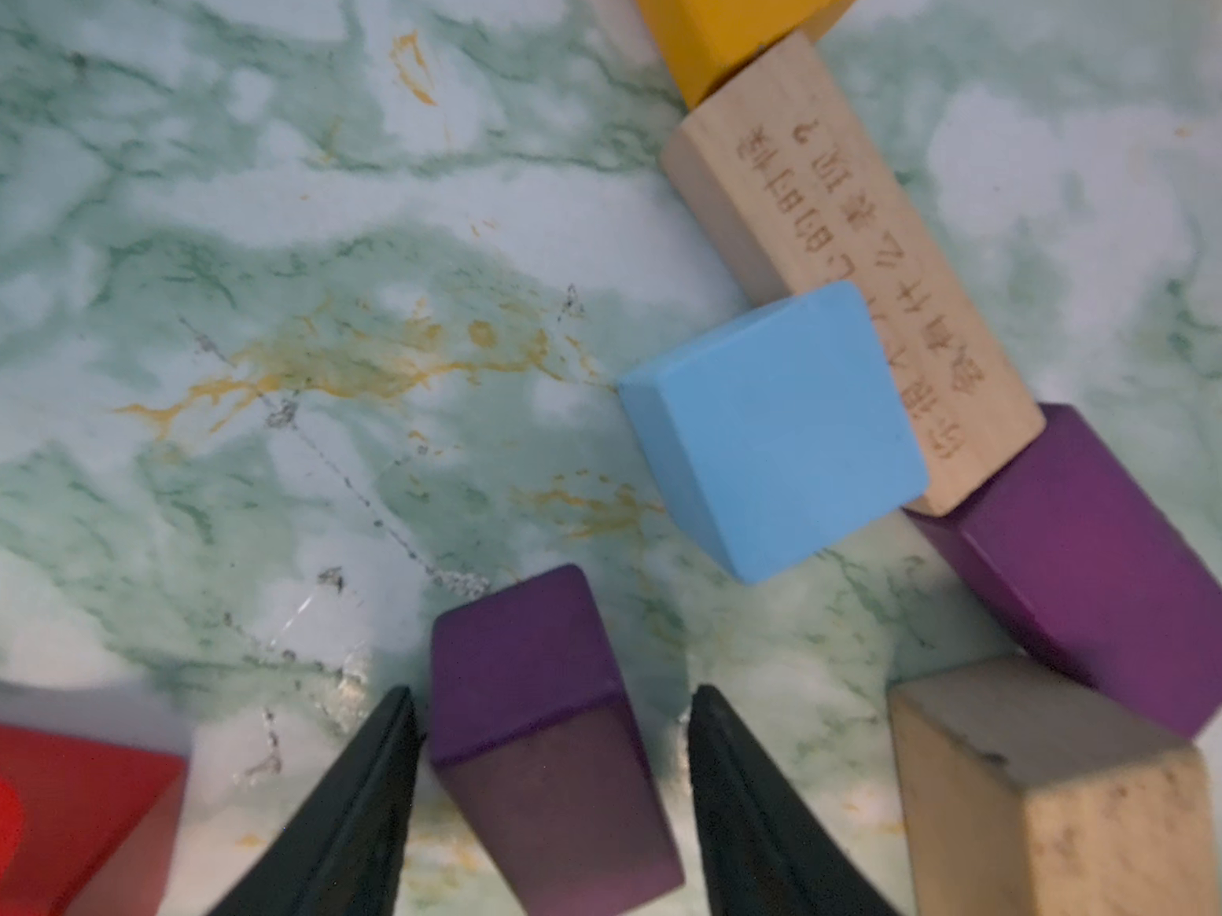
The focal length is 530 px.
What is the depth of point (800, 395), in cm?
7.9
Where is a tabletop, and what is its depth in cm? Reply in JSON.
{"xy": [171, 380], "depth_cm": 9.3}
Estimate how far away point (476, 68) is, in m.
0.094
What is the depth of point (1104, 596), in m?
0.093
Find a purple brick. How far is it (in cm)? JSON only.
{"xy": [524, 666], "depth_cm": 8.5}
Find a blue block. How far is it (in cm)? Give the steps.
Location: (775, 430)
Endpoints: (726, 324), (832, 543)
Apparent size = √((832 − 726)² + (543 − 324)²) = 243 px
Physical size ≈ 3.5 cm
Depth = focal length × physical size ÷ apparent size = 530 × 3.5 ÷ 243 = 7.6 cm
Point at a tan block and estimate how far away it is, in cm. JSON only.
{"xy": [1039, 790], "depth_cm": 7.8}
